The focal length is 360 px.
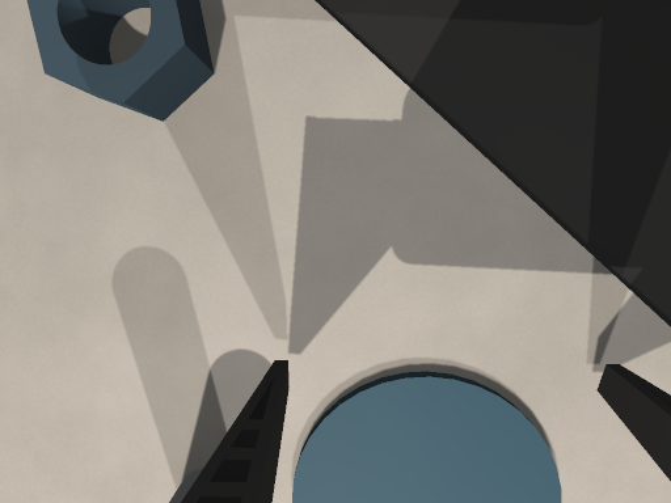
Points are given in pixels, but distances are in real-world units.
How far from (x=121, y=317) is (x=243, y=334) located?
0.138 ft

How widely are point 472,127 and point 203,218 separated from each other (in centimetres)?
9.1

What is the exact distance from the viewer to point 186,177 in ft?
0.384

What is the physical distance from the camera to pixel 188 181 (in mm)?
117

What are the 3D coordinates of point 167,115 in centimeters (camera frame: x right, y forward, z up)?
(-5.3, 11.4, 4.3)

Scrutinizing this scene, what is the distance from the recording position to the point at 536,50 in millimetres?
111

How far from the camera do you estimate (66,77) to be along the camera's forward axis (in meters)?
0.095

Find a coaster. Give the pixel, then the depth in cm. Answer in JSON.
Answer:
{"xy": [425, 447], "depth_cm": 11.9}

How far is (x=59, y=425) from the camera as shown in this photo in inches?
5.06

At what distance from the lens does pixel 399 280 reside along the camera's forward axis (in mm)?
118

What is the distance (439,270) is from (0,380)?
0.157m

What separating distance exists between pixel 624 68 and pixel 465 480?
139 mm

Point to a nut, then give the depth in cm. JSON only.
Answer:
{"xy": [138, 79], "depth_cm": 9.4}

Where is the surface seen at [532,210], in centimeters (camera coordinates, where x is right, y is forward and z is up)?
(6.2, 11.4, 1.3)

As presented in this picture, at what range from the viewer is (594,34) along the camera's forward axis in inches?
4.33

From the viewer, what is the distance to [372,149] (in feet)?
0.373
